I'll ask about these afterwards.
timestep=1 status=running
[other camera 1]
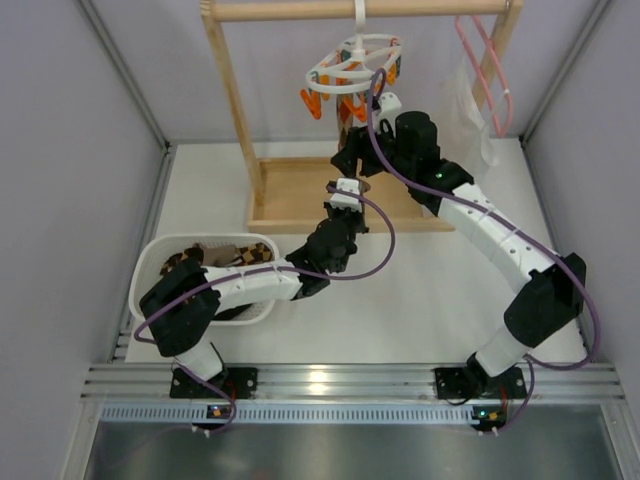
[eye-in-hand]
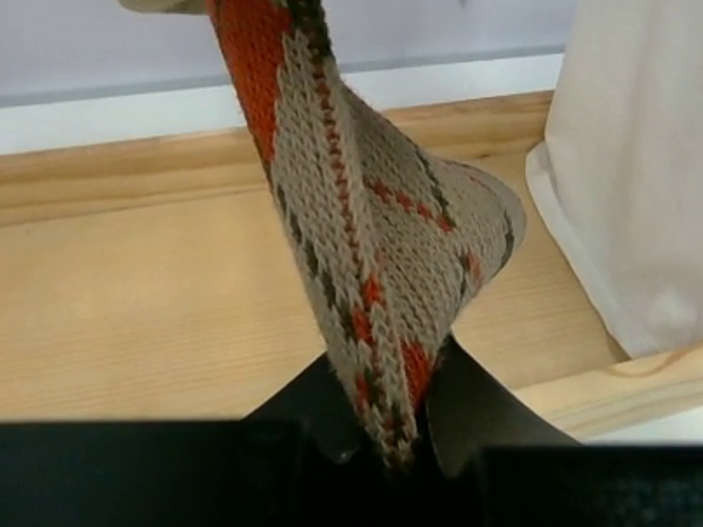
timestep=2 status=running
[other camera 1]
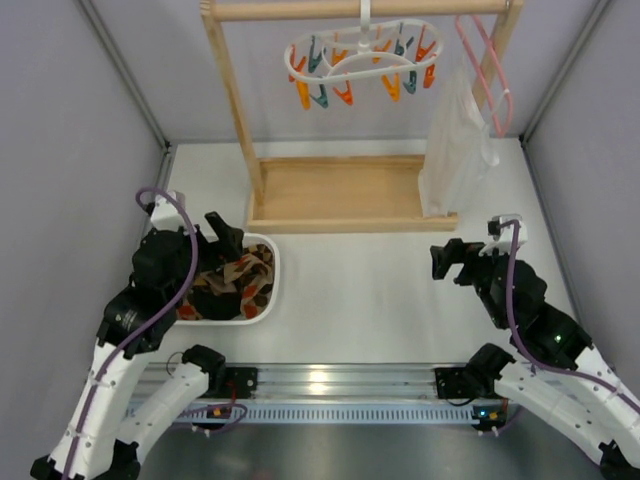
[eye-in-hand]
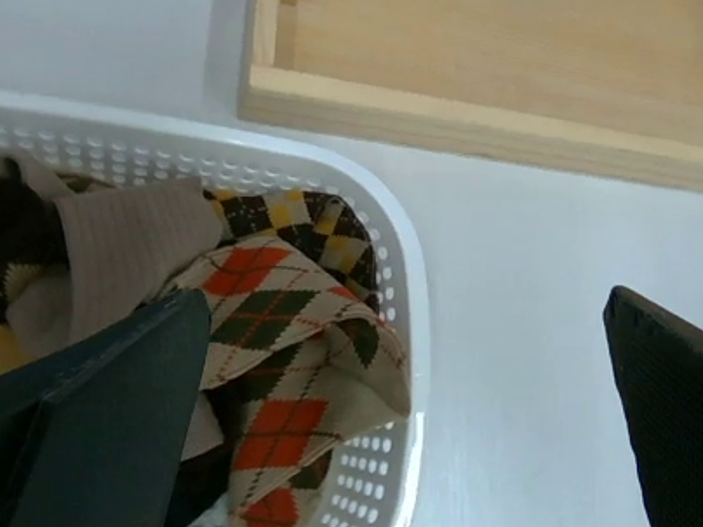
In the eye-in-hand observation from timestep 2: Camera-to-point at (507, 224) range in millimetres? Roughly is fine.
approximately 487mm
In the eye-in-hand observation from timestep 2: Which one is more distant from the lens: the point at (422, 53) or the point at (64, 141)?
the point at (422, 53)
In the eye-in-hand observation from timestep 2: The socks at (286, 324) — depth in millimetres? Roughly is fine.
approximately 326mm
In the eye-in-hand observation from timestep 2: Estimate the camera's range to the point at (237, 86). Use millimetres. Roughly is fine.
approximately 456mm
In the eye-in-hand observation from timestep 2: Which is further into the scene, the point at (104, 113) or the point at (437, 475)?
the point at (437, 475)
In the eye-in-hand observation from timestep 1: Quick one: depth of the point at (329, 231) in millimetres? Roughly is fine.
approximately 75mm
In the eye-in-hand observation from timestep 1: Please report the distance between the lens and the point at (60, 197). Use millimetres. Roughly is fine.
approximately 438mm
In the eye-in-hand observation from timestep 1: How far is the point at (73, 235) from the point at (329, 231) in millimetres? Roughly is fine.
approximately 406mm
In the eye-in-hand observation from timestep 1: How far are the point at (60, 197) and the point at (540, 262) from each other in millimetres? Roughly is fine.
approximately 313mm
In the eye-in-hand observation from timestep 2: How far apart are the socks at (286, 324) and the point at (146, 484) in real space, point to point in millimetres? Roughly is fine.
approximately 205mm
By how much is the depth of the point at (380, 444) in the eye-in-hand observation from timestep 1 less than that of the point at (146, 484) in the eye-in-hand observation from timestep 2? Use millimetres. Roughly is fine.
46mm
